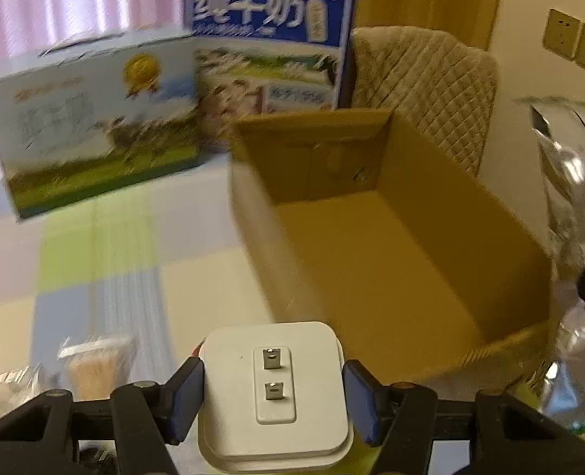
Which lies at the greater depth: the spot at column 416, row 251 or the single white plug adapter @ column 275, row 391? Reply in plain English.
In terms of distance to the camera, between the spot at column 416, row 251 and the single white plug adapter @ column 275, row 391 the larger belongs to the spot at column 416, row 251.
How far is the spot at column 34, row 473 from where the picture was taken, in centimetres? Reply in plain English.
From the lens, the spot at column 34, row 473 is about 5cm away.
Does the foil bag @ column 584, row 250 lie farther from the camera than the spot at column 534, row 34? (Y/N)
N
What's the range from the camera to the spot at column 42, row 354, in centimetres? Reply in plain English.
The spot at column 42, row 354 is at a depth of 32cm.
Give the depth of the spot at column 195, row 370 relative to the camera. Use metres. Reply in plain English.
From where the picture was taken, the spot at column 195, row 370 is about 0.13m away.
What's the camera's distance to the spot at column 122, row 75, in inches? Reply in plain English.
The spot at column 122, row 75 appears at a camera distance of 17in.
